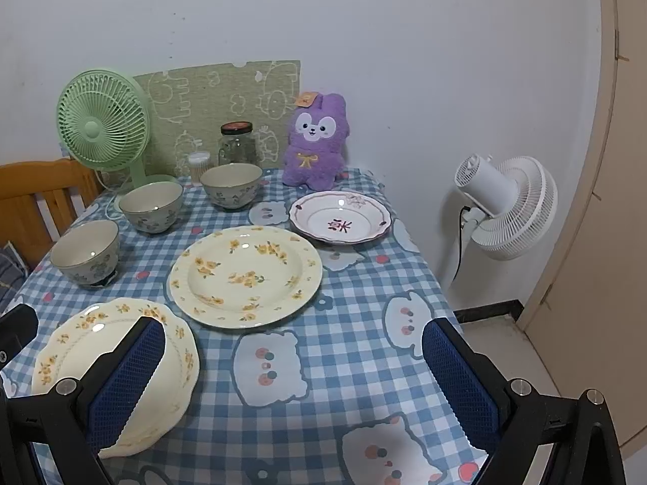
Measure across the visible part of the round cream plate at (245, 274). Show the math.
Physical size ~ 20.4 cm
Edge pixels: (168, 277), (322, 277)
Apparent size = 322 - 168 = 154 px
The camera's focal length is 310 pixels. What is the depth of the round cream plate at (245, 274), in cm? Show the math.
Distance from the camera = focal length * physical size / apparent size = 310 * 20.4 / 154 = 41.1 cm
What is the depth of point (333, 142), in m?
0.639
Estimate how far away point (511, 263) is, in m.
1.030
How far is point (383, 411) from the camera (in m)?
0.262
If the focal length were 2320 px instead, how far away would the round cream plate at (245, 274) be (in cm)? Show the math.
Distance from the camera = focal length * physical size / apparent size = 2320 * 20.4 / 154 = 307.3 cm
